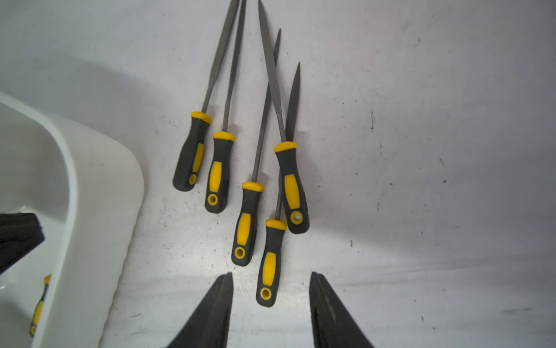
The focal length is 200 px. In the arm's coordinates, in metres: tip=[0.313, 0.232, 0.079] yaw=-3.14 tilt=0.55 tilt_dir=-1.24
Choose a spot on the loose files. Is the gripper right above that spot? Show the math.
Loose files: at (250, 223)
Going straight down, the gripper lands at: (289, 244)
Offset right in the image ~ -0.029 m
Offset up in the image ~ 0.017 m
Image right, in the arm's axes = (cos(yaw), sin(yaw)) = (cos(-3.14), sin(-3.14)) = (-1.000, -0.002)
Image up, in the arm's axes = (-sin(yaw), cos(yaw)) = (0.002, -1.000)
Move = offset right * image right + offset up * image up = -0.029 * (-1.000, -0.002) + 0.017 * (0.002, -1.000) = (0.029, -0.017) m
Target = tip + move = (0.313, 0.232) + (0.029, -0.017) = (0.342, 0.215) m
Distance to move = sqrt(0.029**2 + (-0.017)**2) = 0.034 m
Lined up (within 0.02 m)? 0.034 >= 0.02, so no
